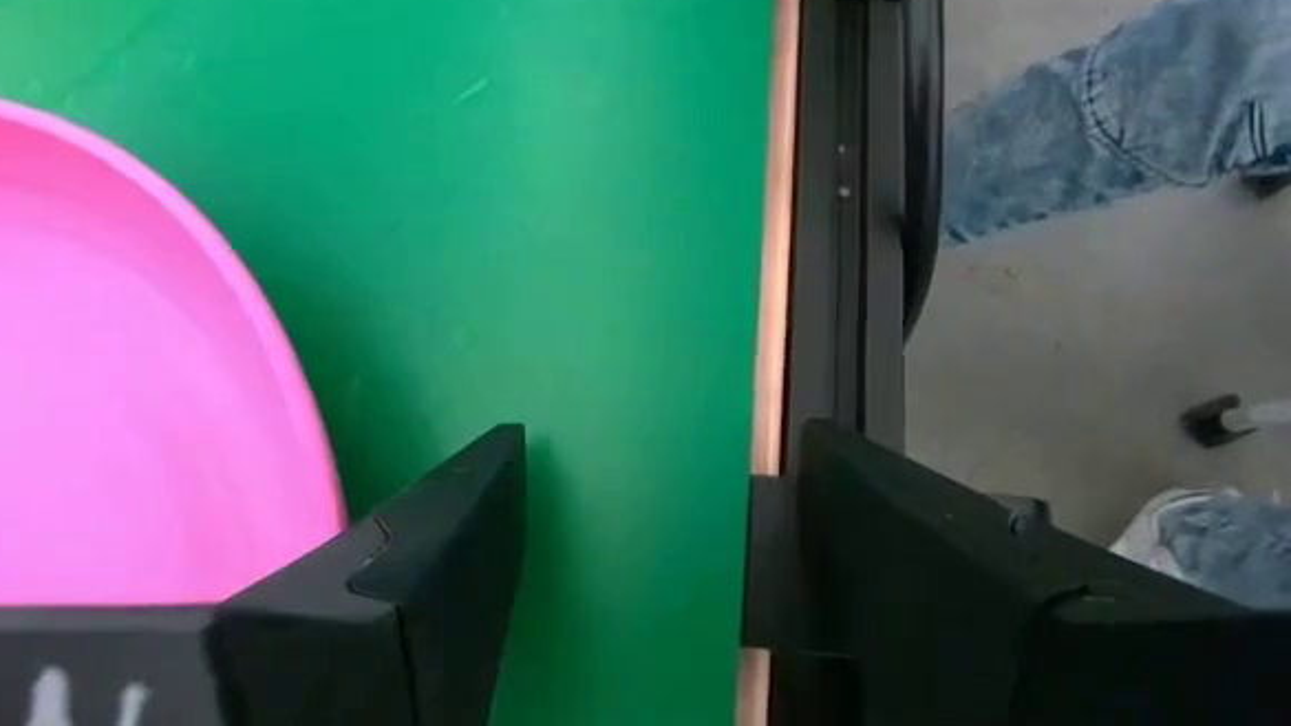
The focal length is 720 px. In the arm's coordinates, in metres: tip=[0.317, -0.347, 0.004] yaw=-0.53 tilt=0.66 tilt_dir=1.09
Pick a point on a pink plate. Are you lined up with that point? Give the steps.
Pink plate: at (107, 468)
Where the gripper would land if it went straight down: (656, 464)
Offset right in the image ≈ -0.090 m
Offset up in the image ≈ -0.001 m
Image right, in the arm's axes = (cos(yaw), sin(yaw)) = (cos(-0.53), sin(-0.53)) = (0.863, -0.506)
Image up, in the arm's axes = (-sin(yaw), cos(yaw)) = (0.506, 0.863)
Move = offset right · image right + offset up · image up = -0.090 · (0.863, -0.506) + (-0.001) · (0.506, 0.863) = (-0.078, 0.045) m
Target = tip + move = (0.317, -0.347) + (-0.078, 0.045) = (0.239, -0.302) m
Distance to move = √((-0.078)² + 0.045²) = 0.090 m
Lined up (within 0.02 m)? 0.090 ≥ 0.02, so no
